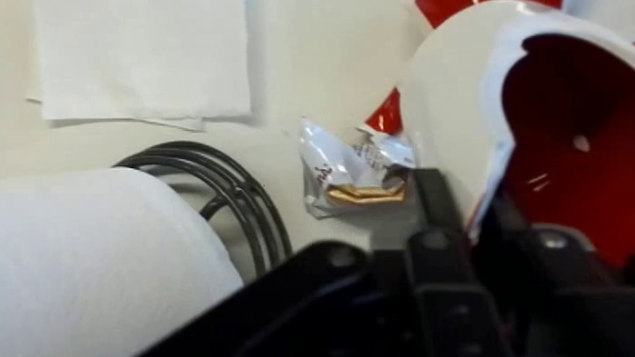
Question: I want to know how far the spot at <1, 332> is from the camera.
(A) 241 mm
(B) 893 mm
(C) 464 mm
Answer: (A) 241 mm

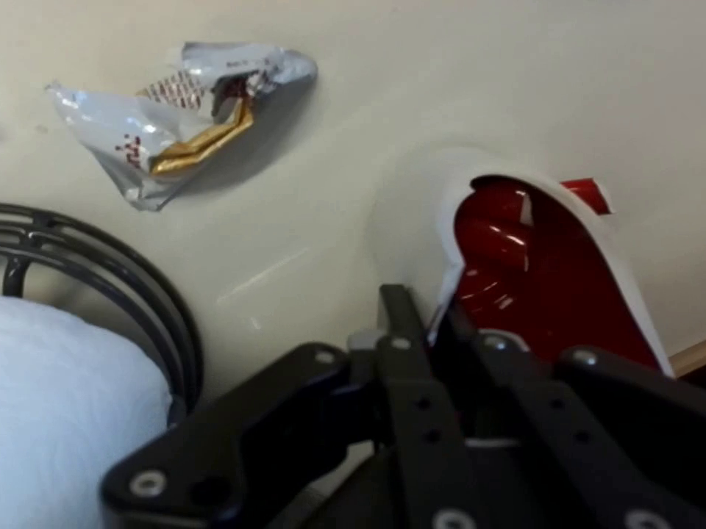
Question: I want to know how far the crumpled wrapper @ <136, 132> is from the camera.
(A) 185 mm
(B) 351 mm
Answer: (A) 185 mm

